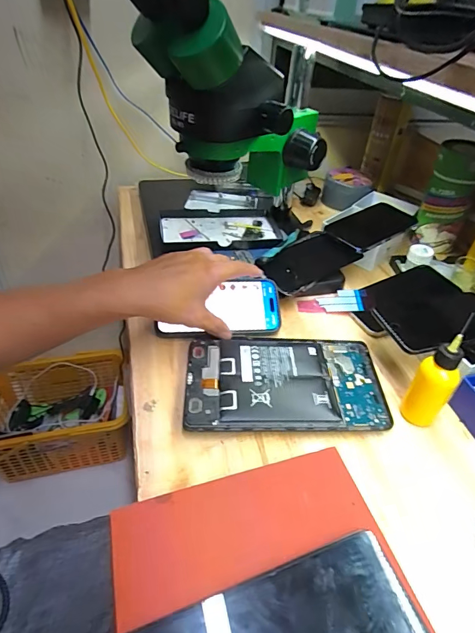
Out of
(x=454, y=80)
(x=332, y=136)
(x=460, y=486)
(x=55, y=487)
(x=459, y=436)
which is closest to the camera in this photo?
(x=454, y=80)

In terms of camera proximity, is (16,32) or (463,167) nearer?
(463,167)

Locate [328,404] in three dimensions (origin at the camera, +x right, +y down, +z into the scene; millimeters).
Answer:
(90, 85, 386)

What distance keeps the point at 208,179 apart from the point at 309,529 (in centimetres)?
38.9

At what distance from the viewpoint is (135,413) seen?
1.276 ft

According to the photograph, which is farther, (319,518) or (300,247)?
(300,247)

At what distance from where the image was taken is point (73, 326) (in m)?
0.374

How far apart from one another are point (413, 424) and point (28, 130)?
832mm

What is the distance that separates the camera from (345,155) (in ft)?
3.092

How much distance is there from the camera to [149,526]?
30.3 cm

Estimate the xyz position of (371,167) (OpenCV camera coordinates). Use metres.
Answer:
(0.272, -0.304, 0.772)

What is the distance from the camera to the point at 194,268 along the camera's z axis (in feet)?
1.311

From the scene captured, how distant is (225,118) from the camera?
16.18 inches

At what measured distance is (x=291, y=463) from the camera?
350 mm

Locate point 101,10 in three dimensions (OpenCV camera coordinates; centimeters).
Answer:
(-23.4, -53.0, 66.7)

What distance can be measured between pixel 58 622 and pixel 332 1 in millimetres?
746

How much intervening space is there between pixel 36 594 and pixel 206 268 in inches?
12.95

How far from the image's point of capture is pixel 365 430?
0.378m

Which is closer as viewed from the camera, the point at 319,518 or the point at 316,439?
the point at 319,518

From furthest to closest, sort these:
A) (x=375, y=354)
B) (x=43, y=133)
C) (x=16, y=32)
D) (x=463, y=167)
(x=43, y=133) → (x=16, y=32) → (x=463, y=167) → (x=375, y=354)

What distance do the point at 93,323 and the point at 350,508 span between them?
10.88 inches

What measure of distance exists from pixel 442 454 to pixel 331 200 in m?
0.537

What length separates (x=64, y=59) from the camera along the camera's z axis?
0.669 meters
